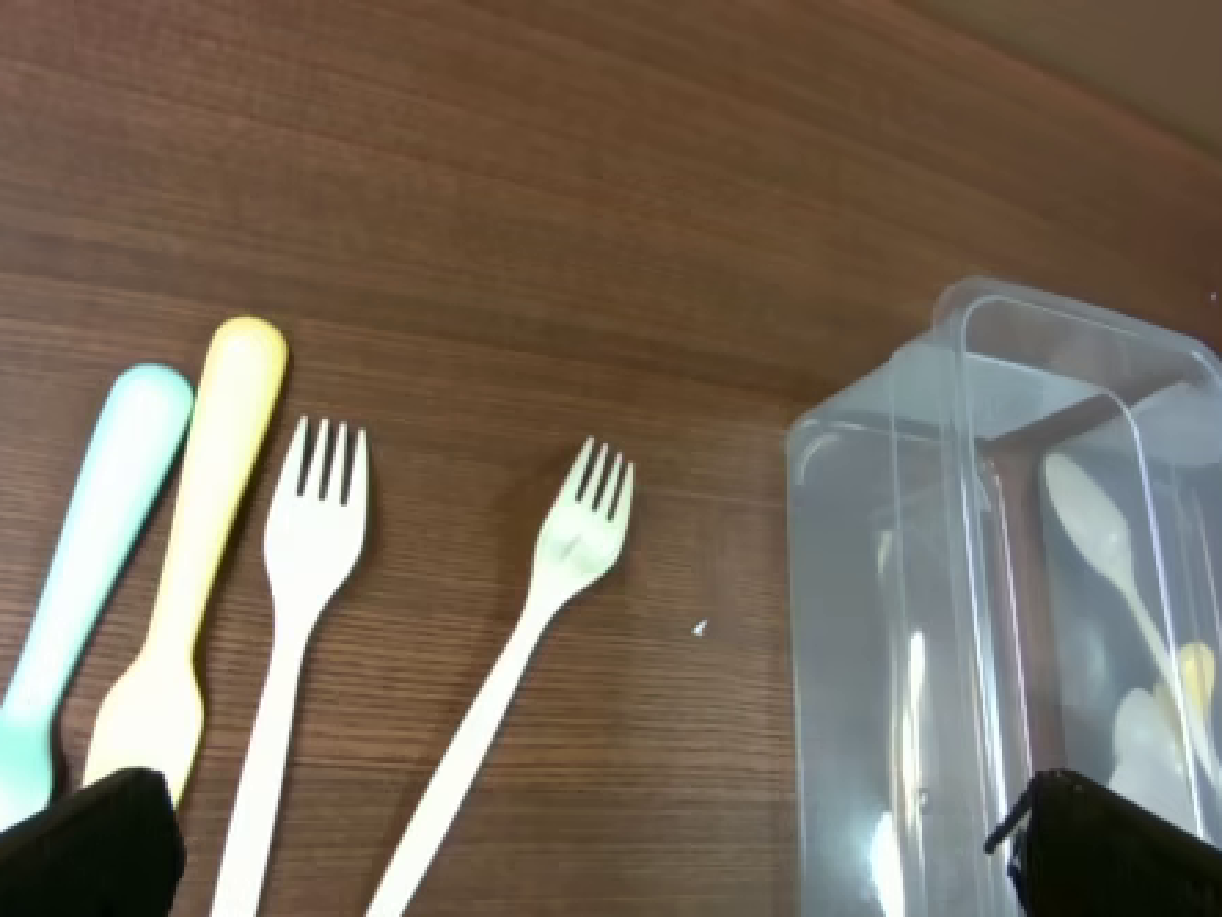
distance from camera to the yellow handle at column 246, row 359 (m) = 0.265
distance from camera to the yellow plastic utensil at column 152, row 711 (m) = 0.234
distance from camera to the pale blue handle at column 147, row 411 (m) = 0.251
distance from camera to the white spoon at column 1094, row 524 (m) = 0.372
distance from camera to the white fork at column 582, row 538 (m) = 0.289
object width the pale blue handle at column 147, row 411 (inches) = 0.7
